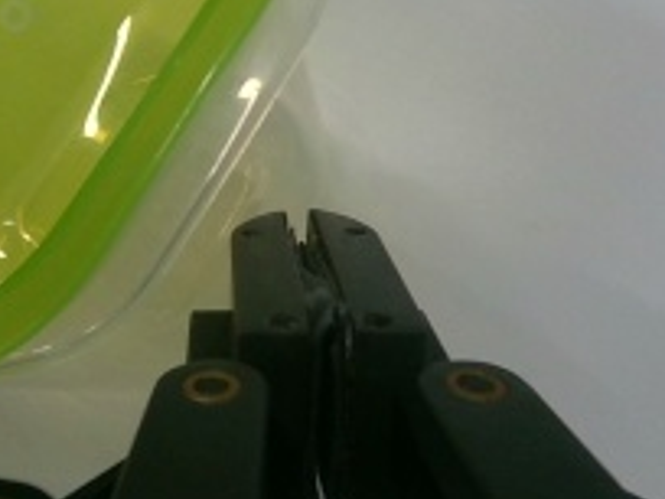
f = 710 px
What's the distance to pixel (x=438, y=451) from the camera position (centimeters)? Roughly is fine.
7

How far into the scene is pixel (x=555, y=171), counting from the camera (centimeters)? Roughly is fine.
13

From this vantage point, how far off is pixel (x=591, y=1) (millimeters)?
143

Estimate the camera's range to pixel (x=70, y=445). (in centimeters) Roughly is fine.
13

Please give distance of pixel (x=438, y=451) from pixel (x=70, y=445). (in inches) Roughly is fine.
4

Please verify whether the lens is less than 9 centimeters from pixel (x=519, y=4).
No

